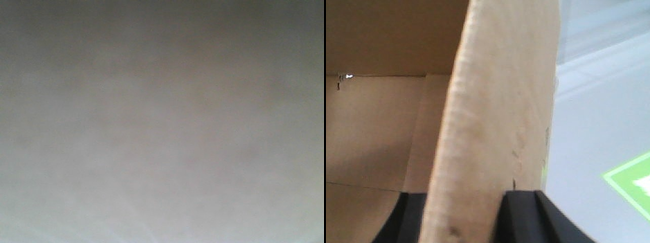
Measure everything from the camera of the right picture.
From the viewpoint of this photo, the spot at pixel (501, 70) is 10.6 cm away.
From the viewpoint of this photo, the spot at pixel (499, 221) is 10.3 cm away.
From the viewpoint of this photo, the spot at pixel (540, 78) is 18.0 cm away.
From the viewpoint of this photo, the spot at pixel (329, 79) is 39.2 cm away.
From the viewpoint of this photo, the spot at pixel (391, 6) is 23.5 cm away.
